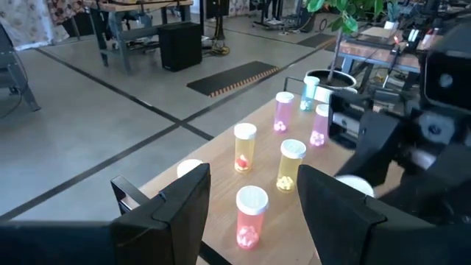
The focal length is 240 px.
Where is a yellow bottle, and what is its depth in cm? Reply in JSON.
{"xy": [293, 147], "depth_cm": 25.6}
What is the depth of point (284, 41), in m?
4.87
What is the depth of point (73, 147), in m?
1.87
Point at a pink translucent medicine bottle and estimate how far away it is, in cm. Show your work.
Pixel: (252, 196)
Endpoints: (238, 217), (263, 217)
Size in the image = 263 - 238 = 25 px
True size ≈ 2.1 cm
Depth = focal length * true size / size in the image = 240 * 2.1 / 25 = 20.2 cm
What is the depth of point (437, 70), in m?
0.15
